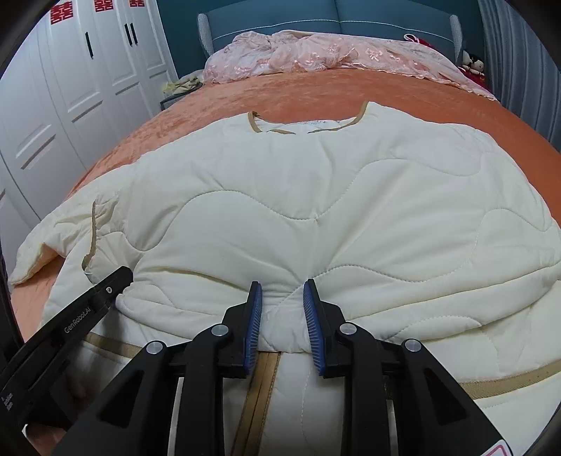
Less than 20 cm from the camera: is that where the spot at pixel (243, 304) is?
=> Yep.
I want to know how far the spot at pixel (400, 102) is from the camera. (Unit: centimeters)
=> 35.1
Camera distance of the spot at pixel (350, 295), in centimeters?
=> 10.3
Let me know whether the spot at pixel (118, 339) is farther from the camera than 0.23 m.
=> Nope.
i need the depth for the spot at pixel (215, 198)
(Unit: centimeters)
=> 14.3
